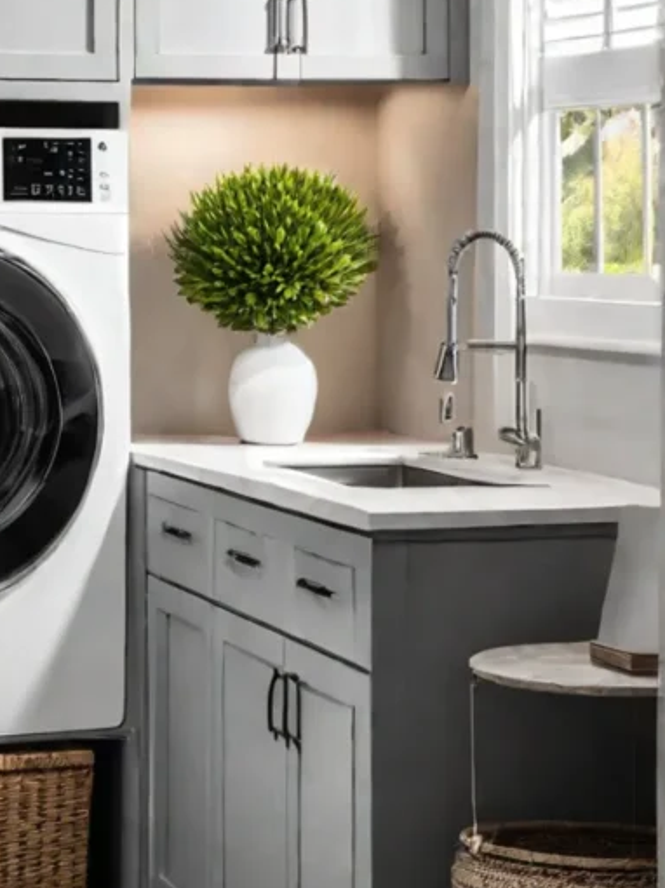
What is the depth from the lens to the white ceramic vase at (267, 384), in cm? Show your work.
Opposite edges: (273, 335), (273, 446)
Actual size across the view ~ 22.1 cm
Size in the image = 446 - 335 = 111 px
Focal length ~ 2190 px
Distance from the camera = focal length * actual size / size in the image = 2190 * 22.1 / 111 = 436.0 cm
